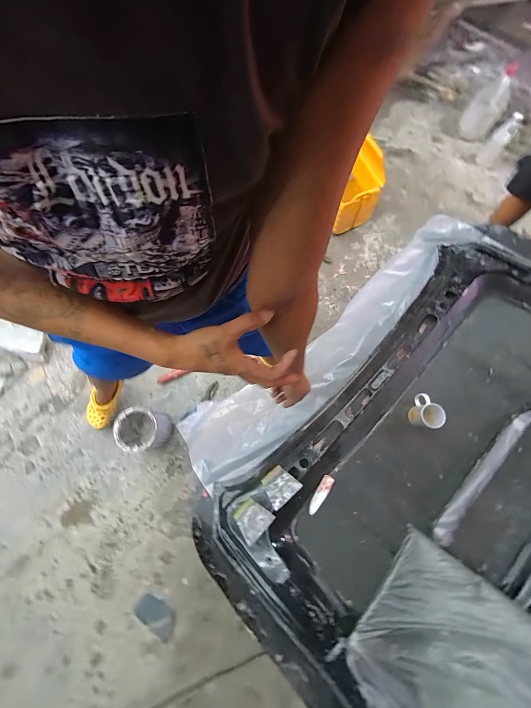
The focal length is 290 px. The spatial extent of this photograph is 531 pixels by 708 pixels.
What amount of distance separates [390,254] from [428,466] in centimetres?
108.5

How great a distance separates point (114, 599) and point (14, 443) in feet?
2.525

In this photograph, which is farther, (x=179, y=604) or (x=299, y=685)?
(x=179, y=604)

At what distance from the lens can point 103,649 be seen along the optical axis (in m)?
1.070

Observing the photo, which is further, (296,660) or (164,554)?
(164,554)

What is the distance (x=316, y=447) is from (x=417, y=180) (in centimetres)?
168.8

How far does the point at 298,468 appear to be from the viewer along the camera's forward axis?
97.4 cm

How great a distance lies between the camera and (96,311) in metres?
0.332

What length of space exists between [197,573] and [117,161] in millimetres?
1395

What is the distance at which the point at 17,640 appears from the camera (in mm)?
1058

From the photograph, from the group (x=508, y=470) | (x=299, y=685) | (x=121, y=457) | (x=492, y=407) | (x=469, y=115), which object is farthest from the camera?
(x=469, y=115)

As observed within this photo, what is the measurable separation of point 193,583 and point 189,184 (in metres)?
1.395

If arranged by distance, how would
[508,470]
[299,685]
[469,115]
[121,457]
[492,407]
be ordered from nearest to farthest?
1. [299,685]
2. [508,470]
3. [492,407]
4. [121,457]
5. [469,115]

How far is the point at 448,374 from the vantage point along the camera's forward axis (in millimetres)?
1155

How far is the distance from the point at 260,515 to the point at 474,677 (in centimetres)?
62.3

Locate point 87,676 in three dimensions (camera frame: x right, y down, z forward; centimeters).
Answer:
(-62.7, 113.9, 103.4)

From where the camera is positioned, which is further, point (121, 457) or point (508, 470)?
point (121, 457)

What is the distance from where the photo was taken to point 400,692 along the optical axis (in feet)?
2.289

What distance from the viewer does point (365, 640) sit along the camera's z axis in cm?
76.2

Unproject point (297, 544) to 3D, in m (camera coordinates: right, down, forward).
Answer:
(0.100, 0.592, 0.913)

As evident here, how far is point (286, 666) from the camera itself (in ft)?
2.495

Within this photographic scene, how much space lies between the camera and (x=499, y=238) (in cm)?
119.5

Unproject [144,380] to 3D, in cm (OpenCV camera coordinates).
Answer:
(-55.7, 12.5, 135.3)
